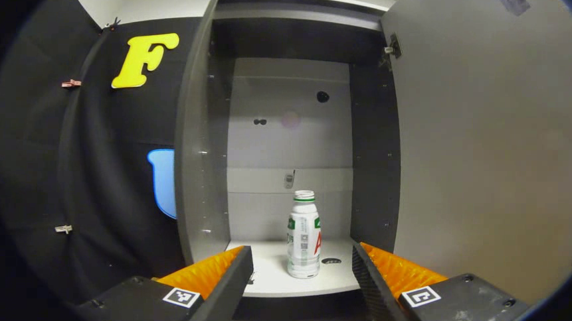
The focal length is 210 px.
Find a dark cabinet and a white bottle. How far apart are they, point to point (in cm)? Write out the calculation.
Dark cabinet: pixel (196, 171), depth ≈ 31.9 cm
White bottle: pixel (303, 234), depth ≈ 36.1 cm
Difference in the image plane ≈ 22.3 cm
Depth difference = 36.1 − 31.9 = 4.2 cm
Straight-line distance = √(difference in the image plane² + depth difference²) = √(22.3² + 4.2²) = 22.7 cm
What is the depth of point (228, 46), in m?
0.458
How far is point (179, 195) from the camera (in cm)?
25.6
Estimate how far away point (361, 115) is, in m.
0.526
